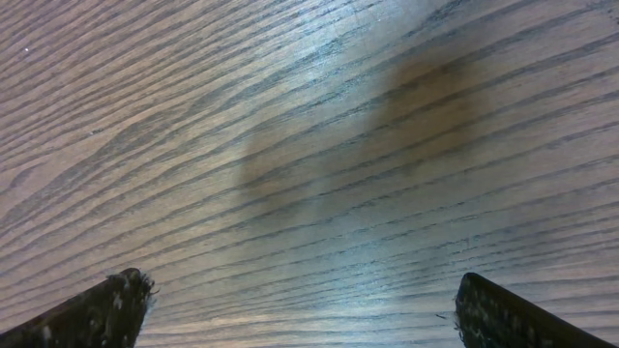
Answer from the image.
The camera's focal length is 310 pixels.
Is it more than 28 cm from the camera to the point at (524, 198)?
no
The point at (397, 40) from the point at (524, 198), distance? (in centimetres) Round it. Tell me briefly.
About 8 cm, straight-line.
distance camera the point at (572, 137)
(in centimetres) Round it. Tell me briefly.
Roughly 11 cm from the viewpoint.
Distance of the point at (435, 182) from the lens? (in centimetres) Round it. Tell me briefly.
Roughly 13 cm from the viewpoint.
